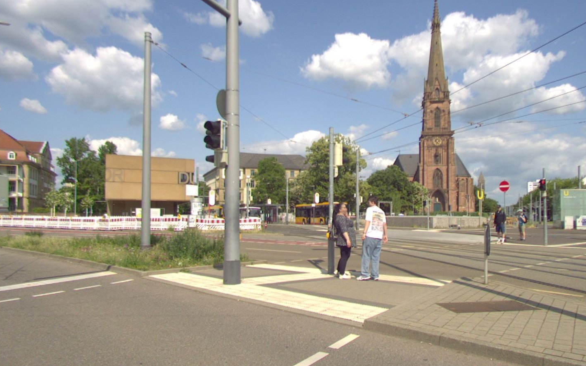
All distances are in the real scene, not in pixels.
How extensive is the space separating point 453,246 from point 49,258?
1619 centimetres

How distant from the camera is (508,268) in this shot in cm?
1014

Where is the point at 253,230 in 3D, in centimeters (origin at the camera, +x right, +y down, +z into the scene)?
(-317, 373, 3335)

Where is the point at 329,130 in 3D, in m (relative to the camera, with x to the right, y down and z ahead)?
(0.91, -1.23, 10.03)

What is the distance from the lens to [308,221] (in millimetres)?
54959

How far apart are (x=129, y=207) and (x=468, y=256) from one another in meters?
43.4

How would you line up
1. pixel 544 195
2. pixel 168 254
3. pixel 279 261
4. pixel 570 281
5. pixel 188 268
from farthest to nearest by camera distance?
pixel 544 195 → pixel 279 261 → pixel 168 254 → pixel 188 268 → pixel 570 281

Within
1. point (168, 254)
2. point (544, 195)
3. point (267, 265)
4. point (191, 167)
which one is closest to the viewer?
point (168, 254)

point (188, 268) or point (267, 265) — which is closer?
point (188, 268)

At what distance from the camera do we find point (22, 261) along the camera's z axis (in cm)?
1303

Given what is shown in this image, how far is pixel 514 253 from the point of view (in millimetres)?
14855

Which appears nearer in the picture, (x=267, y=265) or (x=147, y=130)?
(x=267, y=265)

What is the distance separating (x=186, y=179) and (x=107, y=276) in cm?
3938

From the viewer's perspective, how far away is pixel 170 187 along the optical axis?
47.5 m

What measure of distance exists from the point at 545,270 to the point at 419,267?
3.12 metres

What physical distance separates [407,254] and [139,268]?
922cm

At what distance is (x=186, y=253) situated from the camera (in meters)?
11.4

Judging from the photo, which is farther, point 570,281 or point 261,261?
point 261,261

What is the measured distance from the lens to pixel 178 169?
48.0m

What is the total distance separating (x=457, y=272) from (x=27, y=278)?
10.00 m

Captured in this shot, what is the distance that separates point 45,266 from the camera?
37.9 ft

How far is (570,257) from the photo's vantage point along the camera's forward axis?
13.2 meters

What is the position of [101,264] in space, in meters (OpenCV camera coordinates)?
(-4.89, 2.05, 10.85)
